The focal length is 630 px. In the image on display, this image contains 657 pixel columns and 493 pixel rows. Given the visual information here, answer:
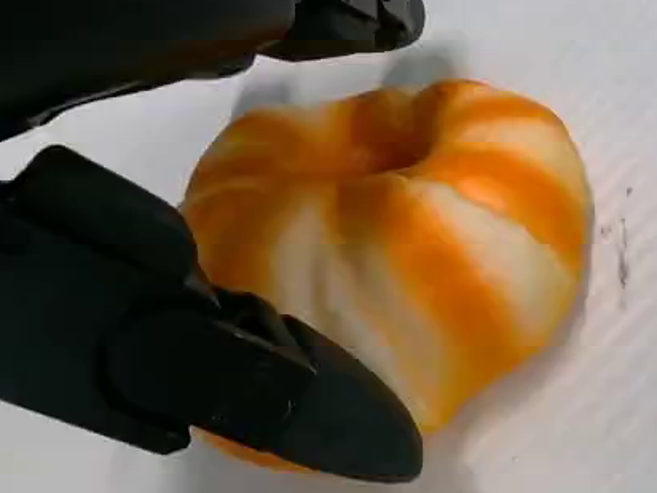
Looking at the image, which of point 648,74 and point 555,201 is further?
point 648,74

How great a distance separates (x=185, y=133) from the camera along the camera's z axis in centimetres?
24.4

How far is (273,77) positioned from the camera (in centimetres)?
23.6

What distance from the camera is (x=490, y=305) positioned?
4.93 inches

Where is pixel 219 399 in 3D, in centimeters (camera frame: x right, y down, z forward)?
(-1.6, 2.2, 9.0)

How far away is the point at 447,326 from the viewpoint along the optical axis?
0.410 ft

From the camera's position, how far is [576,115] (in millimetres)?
170

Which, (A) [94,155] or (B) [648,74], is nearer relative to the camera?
(B) [648,74]

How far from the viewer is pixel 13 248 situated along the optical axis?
0.248 feet

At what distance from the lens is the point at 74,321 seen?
3.17 inches

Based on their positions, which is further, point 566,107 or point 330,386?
point 566,107

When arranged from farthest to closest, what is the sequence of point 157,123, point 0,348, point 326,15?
1. point 157,123
2. point 326,15
3. point 0,348

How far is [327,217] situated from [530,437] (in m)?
0.065

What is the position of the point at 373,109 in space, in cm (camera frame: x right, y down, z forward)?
(1.2, -3.7, 16.7)

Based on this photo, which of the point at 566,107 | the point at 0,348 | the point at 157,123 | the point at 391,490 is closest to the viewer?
the point at 0,348

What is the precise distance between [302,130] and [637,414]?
4.00 inches

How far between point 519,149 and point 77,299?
0.328 feet

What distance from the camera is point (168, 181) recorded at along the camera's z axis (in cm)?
23.6

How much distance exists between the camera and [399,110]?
16.6 centimetres

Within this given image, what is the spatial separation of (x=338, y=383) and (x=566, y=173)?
0.251 ft

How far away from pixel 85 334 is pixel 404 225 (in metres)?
0.067

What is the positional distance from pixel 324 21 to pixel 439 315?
6.3 centimetres

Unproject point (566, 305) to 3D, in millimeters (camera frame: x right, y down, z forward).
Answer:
(50, 12, 134)
